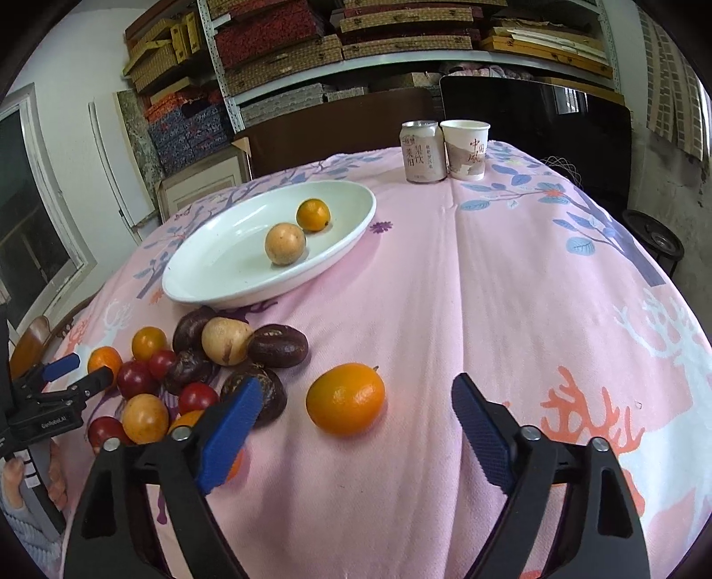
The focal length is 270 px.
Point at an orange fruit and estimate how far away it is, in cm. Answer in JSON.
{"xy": [345, 401], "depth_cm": 12.4}
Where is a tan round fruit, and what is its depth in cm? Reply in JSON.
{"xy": [285, 242], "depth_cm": 24.1}
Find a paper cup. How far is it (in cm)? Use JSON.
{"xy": [466, 137], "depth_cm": 29.8}
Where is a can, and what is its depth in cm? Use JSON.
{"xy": [421, 137], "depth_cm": 32.1}
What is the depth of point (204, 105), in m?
1.045
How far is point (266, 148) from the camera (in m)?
1.050
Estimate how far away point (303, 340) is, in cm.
17.5
